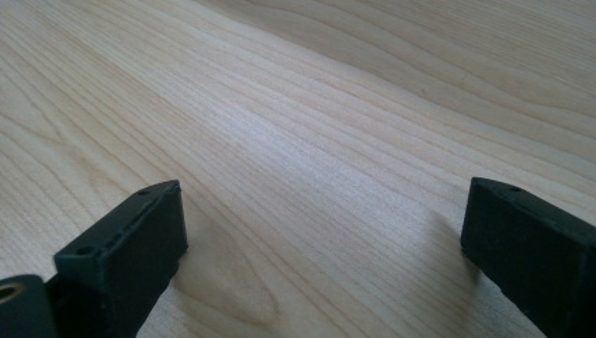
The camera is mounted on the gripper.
does pixel (224, 272) sit further than 20 cm away from the lens
Options: Yes | No
Answer:
No
Estimate the true distance between pixel (294, 193) and pixel (319, 186). In centimeters, please.
Answer:
0.9 cm
how far is pixel (99, 57) from pixel (138, 21) in real life
Options: 1.6 cm | 2.7 cm
Answer:
2.7 cm
What's the distance from my viewpoint to pixel (138, 21)?
Options: 14.9 cm | 8.5 cm | 26.3 cm
Answer:
14.9 cm
Depth to pixel (131, 230), please.
Options: 6.1 cm | 2.9 cm
Answer:
6.1 cm
Next, the distance between pixel (224, 272) and pixel (131, 230).
Options: 0.6 cm | 4.0 cm | 1.1 cm | 2.1 cm
Answer:
4.0 cm
Which object, pixel (99, 57) or pixel (432, 230), has more distance to the camera?
Options: pixel (99, 57) | pixel (432, 230)
Answer:
pixel (99, 57)
